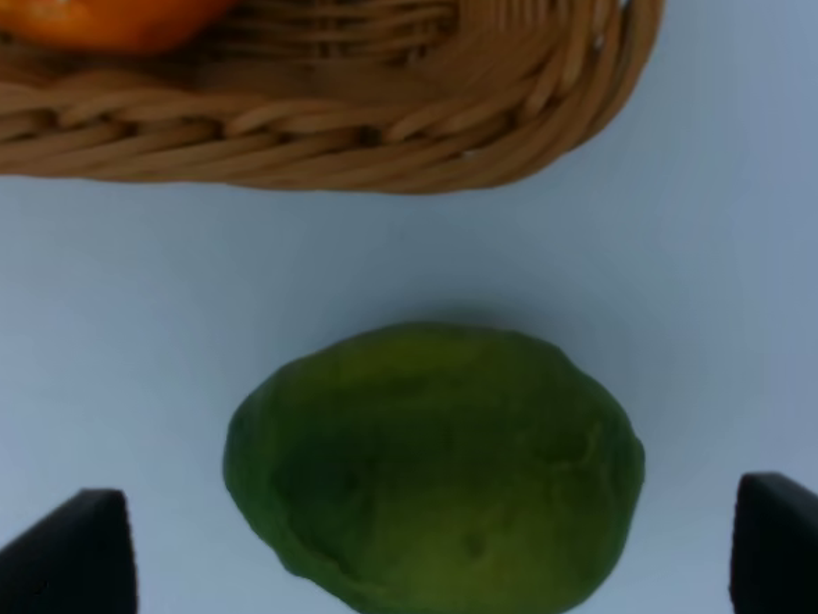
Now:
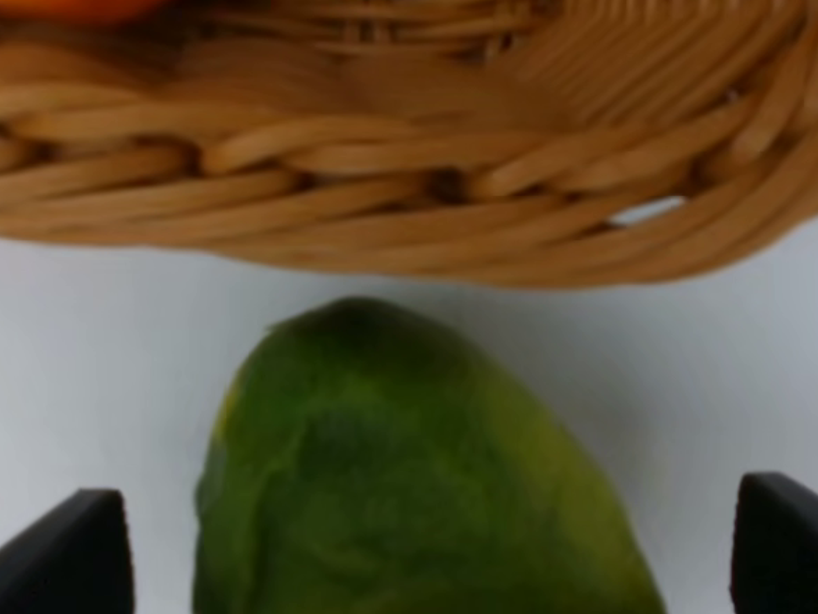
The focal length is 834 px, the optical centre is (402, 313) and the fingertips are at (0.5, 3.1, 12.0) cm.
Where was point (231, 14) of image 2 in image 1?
[234, 44]
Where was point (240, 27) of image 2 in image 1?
[240, 52]
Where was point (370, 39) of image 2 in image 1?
[327, 55]
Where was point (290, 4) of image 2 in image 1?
[274, 35]
